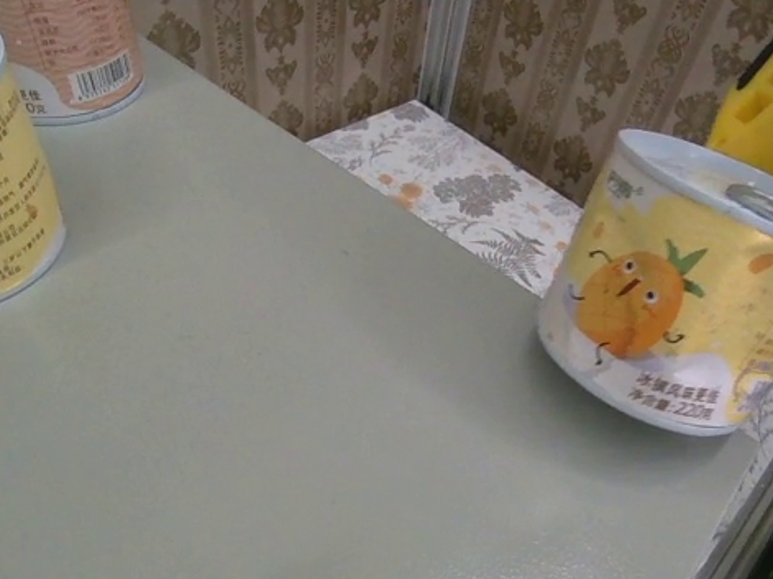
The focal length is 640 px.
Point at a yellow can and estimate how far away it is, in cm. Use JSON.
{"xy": [704, 266], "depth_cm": 15.8}
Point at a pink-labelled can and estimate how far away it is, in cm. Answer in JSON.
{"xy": [66, 28], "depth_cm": 23.4}
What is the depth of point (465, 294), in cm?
23.7
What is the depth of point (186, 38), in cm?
67.3
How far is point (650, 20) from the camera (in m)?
0.76
